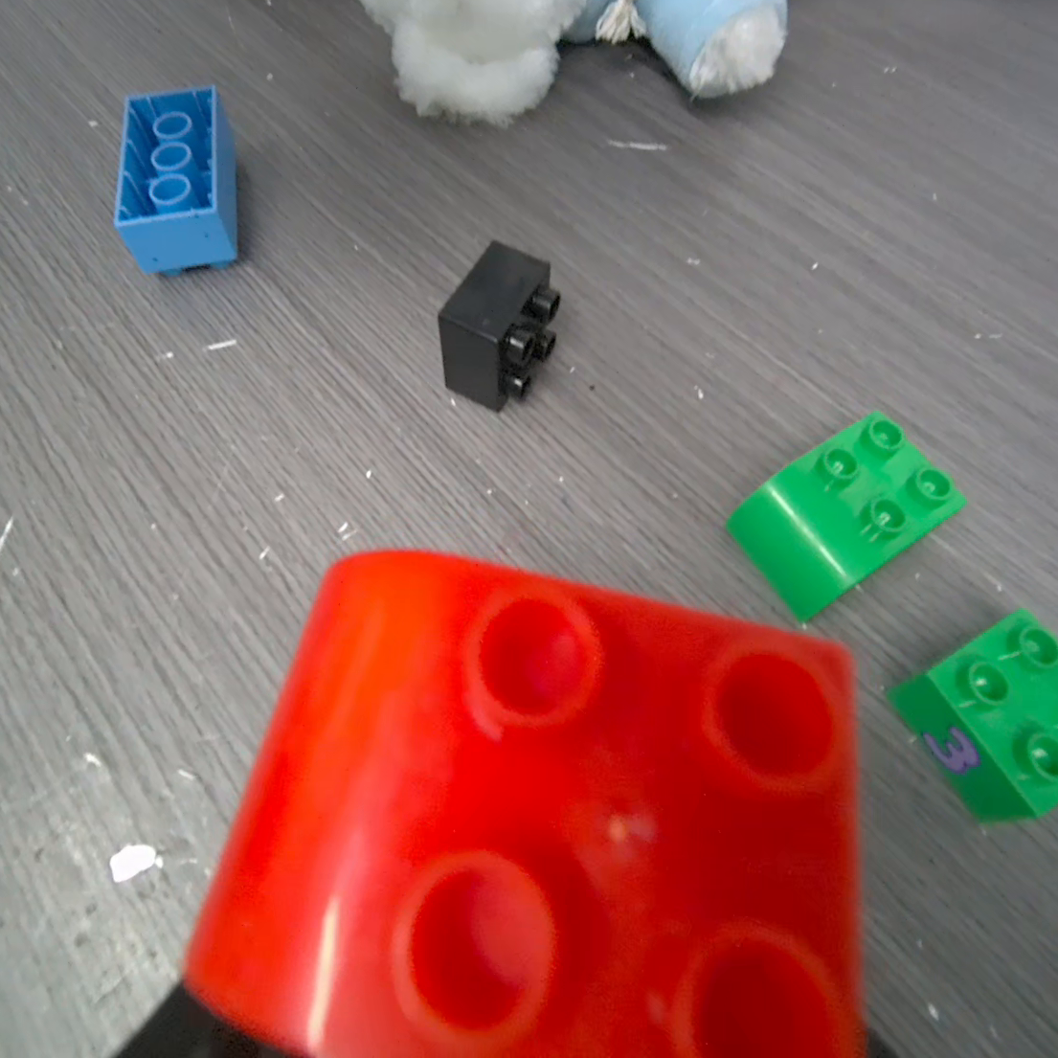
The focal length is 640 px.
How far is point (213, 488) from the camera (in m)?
0.187
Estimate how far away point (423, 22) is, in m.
0.241
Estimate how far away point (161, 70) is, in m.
0.282
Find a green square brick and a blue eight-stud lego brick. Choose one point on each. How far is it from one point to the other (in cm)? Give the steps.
Green square brick: pixel (864, 497), depth ≈ 16.1 cm
Blue eight-stud lego brick: pixel (174, 202), depth ≈ 21.0 cm
Gap across the image ≈ 21.7 cm
Depth gap = 21.0 - 16.1 = 4.9 cm
Distance = sqrt(gap across the image^2 + depth gap^2) = sqrt(21.7^2 + 4.9^2) = 22.2 cm
